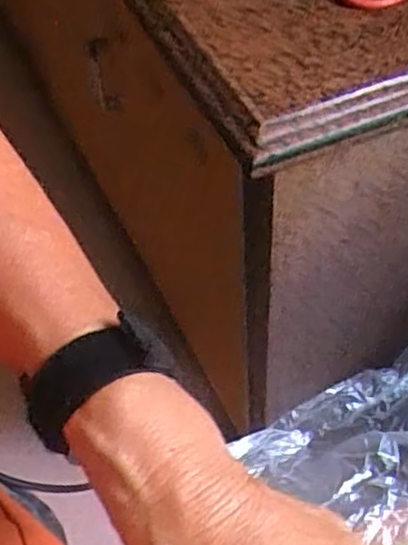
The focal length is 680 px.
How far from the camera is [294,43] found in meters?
0.656

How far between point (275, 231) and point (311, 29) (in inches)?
7.64

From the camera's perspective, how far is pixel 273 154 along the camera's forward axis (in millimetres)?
574

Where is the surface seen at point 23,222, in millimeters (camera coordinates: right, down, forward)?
(-68, -18, 270)

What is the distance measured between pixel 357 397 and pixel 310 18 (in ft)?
1.285

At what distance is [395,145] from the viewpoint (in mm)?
644

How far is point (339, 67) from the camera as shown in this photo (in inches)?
25.27

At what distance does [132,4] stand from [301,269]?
1.109 ft

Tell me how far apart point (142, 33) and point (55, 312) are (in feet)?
1.845

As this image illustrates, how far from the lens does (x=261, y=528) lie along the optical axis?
219 millimetres

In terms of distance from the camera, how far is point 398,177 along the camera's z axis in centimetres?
69.0

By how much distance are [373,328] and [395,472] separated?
0.520 meters

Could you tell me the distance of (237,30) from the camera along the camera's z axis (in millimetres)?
686

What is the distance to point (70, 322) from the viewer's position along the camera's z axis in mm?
250

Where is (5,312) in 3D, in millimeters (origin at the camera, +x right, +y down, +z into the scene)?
(-71, 15, 254)

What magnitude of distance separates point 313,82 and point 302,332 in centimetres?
33.5

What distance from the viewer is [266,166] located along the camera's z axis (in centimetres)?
57.8

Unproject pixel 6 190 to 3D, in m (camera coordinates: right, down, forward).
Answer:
(-0.075, -0.030, 0.275)
